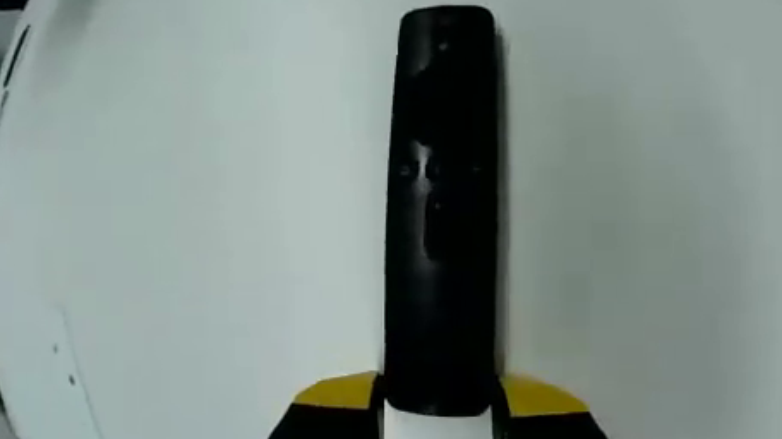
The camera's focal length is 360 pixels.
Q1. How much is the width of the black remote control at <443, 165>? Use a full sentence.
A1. For the black remote control at <443, 165>, the width is 3.5 cm.

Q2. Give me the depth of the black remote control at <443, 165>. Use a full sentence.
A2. The z-distance from the camera to the black remote control at <443, 165> is 11.2 cm.

